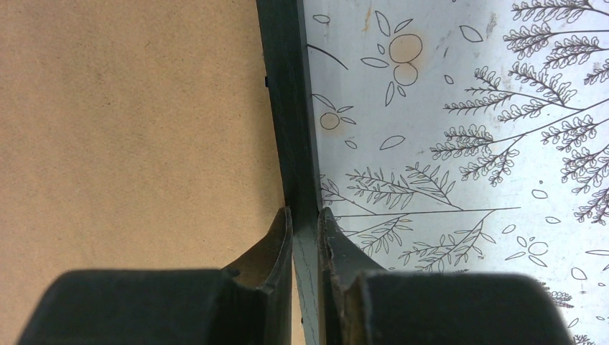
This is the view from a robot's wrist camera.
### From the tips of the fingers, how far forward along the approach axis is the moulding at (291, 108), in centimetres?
2.0 cm

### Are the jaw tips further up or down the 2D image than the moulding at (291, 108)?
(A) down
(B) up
A

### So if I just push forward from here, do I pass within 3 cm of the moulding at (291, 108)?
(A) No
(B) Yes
A

